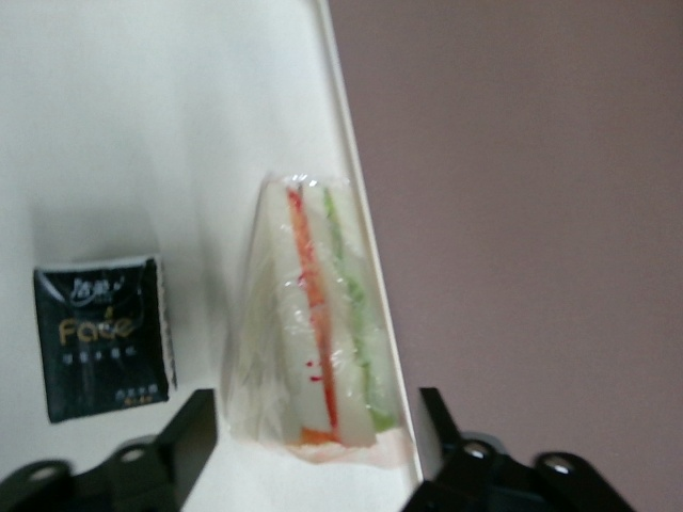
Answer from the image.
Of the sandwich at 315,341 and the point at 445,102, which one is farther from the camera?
I'd go with the point at 445,102.
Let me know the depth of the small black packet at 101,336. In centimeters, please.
The small black packet at 101,336 sits about 19.2 centimeters away.
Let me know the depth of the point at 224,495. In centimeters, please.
Depth: 22.9 centimeters.
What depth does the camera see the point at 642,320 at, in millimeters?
Maybe 299 millimeters.
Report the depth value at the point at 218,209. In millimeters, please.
Looks like 234 millimeters.
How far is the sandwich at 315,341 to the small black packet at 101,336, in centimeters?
That's roughly 10.1 centimeters.
